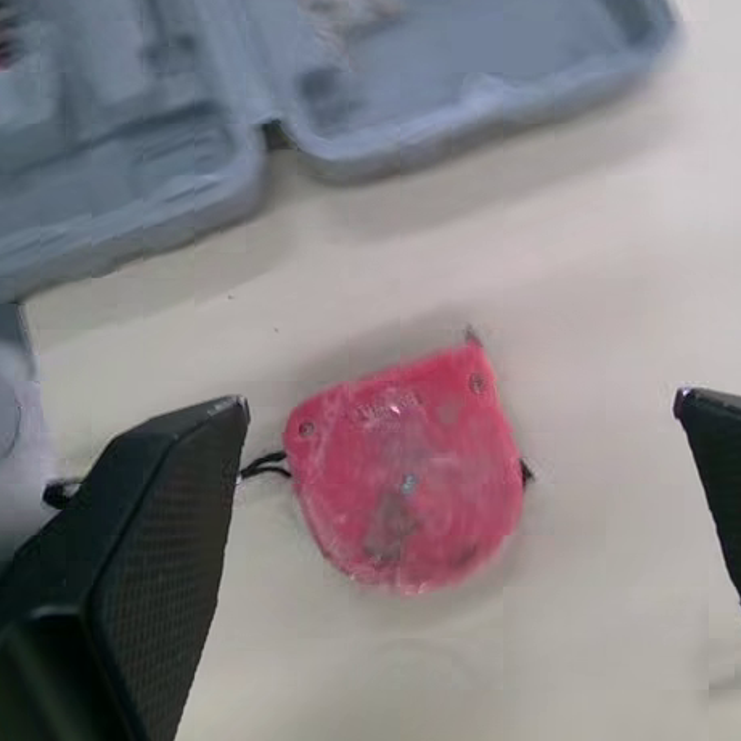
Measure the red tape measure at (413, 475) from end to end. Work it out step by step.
Actual size ≈ 5.6 cm
Edge pixels: (306, 520), (513, 435)
Size in pixels = √((513 − 306)² + (520 − 435)²) = 224 px
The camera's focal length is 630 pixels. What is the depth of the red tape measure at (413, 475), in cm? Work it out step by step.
Depth = focal length × actual size ÷ size in pixels = 630 × 5.6 ÷ 224 = 15.8 cm
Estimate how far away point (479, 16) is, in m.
0.19
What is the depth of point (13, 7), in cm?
19.0
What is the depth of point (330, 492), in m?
0.15
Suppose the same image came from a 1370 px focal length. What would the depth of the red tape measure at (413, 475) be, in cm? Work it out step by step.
Depth = focal length × actual size ÷ size in pixels = 1370 × 5.6 ÷ 224 = 34.2 cm
